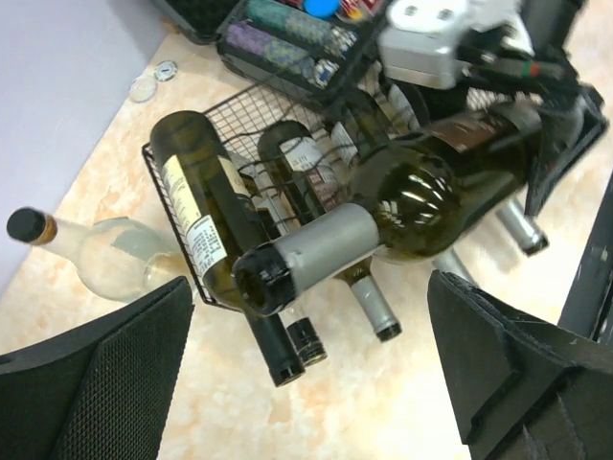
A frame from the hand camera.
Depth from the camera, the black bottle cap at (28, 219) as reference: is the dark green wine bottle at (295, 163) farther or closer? farther
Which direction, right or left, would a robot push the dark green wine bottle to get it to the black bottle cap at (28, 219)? left
